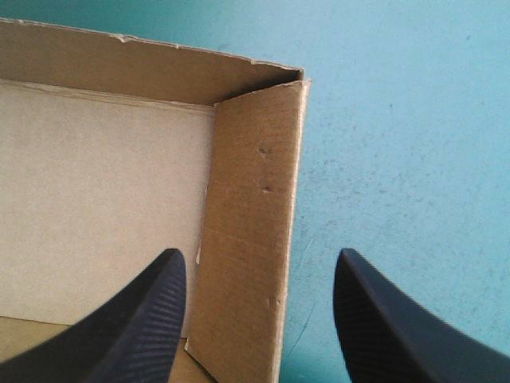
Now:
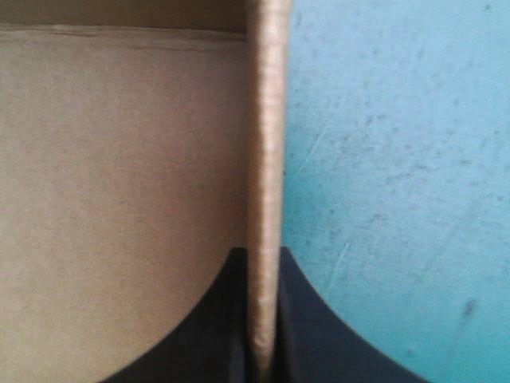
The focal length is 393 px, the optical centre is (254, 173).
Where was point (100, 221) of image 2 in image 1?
[161, 208]
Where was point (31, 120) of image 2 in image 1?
[129, 144]
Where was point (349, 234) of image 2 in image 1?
[313, 233]
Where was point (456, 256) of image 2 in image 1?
[380, 252]
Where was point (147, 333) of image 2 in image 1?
hidden
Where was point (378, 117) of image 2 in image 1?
[330, 161]
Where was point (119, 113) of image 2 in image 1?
[182, 144]
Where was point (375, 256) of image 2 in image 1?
[329, 249]
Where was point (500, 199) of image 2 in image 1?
[405, 215]
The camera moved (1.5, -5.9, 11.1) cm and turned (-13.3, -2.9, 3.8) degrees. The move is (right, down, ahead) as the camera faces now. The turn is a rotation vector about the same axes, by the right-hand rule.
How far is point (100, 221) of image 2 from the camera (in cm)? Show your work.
In image 1: (161, 208)
Lens distortion: small
With the camera's turn undone = (161, 208) rotated by (13.3, 2.9, -3.8) degrees = (181, 122)
Parallax in y = 122 - 221 = -99 px
Pixels from centre = 122 - 173 = -51 px
Depth = (focal length × move down - pixels from centre × move ahead) / parallax = (393 × (-5.9) - (-51) × 11.1) / (-99) = (-2318.7 - (-566.1)) / (-99) = -1752.6 / (-99) = 17.7 cm
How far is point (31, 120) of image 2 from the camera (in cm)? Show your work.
In image 1: (129, 144)
Lens distortion: small
With the camera's turn undone = (129, 144) rotated by (13.3, 2.9, -3.8) degrees = (141, 58)
Parallax in x = 141 - 31 = 110 px
Pixels from centre = 141 - 254 = -113 px
Depth = (focal length × move right - pixels from centre × move ahead) / parallax = (393 × 1.5 - (-113) × 11.1) / 110 = (589.5 - (-1254.3)) / 110 = 1843.8 / 110 = 16.8 cm
